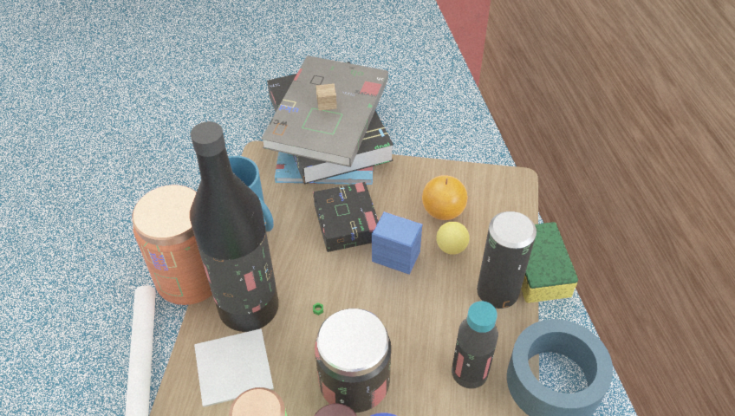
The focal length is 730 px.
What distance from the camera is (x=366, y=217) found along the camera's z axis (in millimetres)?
967

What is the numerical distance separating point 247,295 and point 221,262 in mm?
70

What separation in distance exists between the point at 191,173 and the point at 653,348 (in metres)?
0.84

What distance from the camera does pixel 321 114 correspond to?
3.425 feet

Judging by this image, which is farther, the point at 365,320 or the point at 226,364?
the point at 226,364

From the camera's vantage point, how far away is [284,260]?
37.73 inches

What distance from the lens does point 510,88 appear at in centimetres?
173.0

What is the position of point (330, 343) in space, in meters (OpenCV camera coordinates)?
(-0.039, 0.142, 0.766)

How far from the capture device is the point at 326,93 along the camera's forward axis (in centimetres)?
103.4

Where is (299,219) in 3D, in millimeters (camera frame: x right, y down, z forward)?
(-94, 16, 1002)

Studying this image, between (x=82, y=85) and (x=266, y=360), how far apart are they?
23.84 inches

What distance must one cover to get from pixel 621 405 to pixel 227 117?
69.5 centimetres

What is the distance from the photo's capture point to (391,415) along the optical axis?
0.67 metres

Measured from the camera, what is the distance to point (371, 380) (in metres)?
0.77

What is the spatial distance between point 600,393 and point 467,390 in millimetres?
146

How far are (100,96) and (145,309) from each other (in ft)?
1.46

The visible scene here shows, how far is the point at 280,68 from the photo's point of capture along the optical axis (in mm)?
1211

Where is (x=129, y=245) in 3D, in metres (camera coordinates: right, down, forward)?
(-0.318, 0.050, 0.976)

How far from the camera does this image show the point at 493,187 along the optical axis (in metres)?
1.04

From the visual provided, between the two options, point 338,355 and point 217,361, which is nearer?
point 338,355

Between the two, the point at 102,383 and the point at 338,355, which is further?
the point at 102,383
